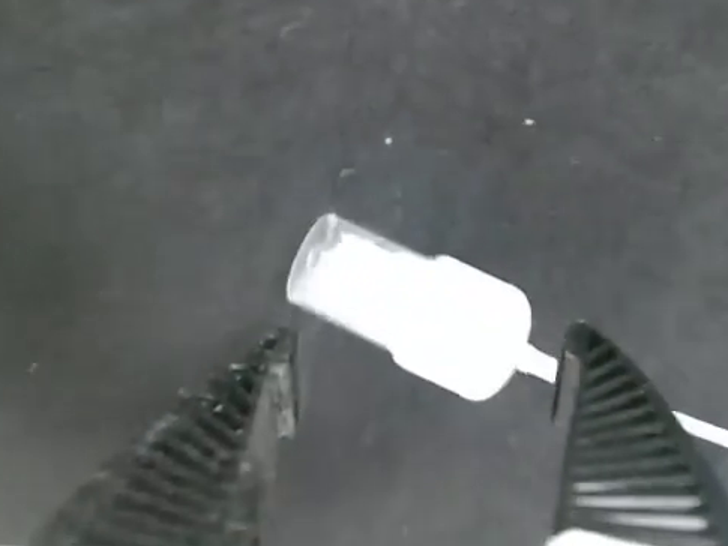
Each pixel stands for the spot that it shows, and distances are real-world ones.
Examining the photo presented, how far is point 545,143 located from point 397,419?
7.4 cm

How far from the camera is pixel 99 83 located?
10.7 cm

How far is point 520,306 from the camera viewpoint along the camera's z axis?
14.7 cm

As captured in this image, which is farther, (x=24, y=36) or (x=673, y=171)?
(x=673, y=171)

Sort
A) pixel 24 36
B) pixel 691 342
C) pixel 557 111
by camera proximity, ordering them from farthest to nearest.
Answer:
1. pixel 691 342
2. pixel 557 111
3. pixel 24 36

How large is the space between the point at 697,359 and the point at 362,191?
100 millimetres

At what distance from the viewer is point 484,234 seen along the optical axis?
0.137 metres

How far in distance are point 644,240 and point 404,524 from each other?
0.100m

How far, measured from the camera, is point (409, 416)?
6.44 inches

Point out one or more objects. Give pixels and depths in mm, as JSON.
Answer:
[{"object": "table", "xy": [108, 104], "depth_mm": 109}]

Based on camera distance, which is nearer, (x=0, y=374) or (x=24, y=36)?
(x=24, y=36)

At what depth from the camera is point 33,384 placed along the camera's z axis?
13.8cm

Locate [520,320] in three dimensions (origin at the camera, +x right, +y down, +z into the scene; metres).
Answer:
(0.034, 0.010, 0.149)

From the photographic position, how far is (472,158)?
4.96 inches

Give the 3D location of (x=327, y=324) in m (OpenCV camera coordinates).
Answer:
(-0.008, 0.011, 0.143)

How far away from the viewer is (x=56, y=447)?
0.149 meters

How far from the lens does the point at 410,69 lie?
0.374ft
